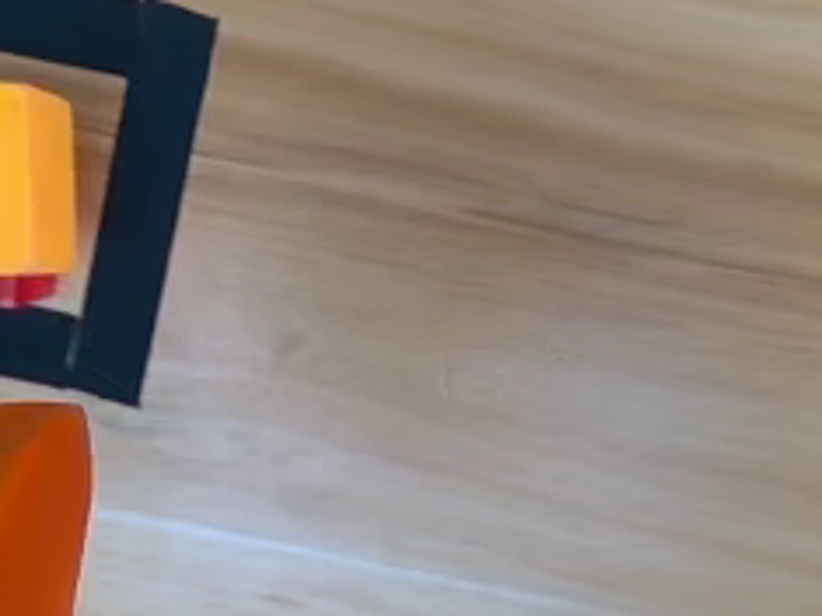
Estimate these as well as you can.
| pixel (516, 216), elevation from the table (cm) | 0.0 |
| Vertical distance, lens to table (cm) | 35.9 |
